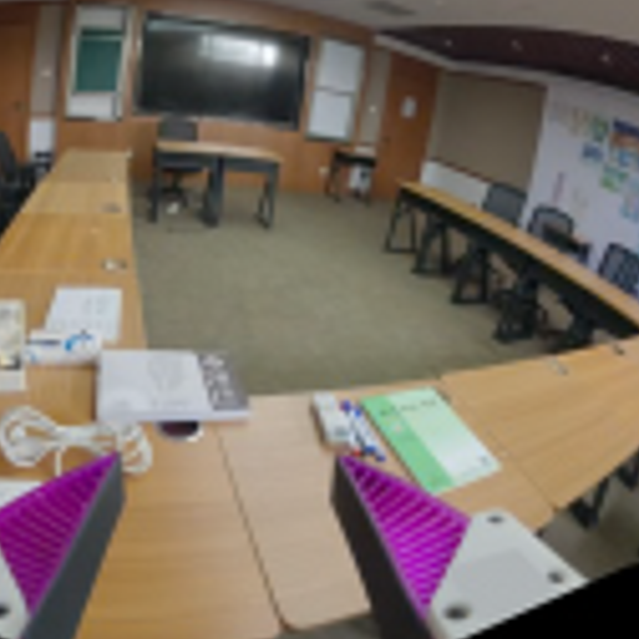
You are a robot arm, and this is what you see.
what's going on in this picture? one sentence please a gripper with purple ridged fingers is held over wooden desks with a white cable, a box and a green and white booklet, in a meeting room with a big dark screen at the front.
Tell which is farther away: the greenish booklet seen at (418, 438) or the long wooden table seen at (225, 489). I think the greenish booklet.
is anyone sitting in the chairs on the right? no, they're empty
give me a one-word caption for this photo classroom
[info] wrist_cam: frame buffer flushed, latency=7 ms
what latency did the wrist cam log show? 7 ms
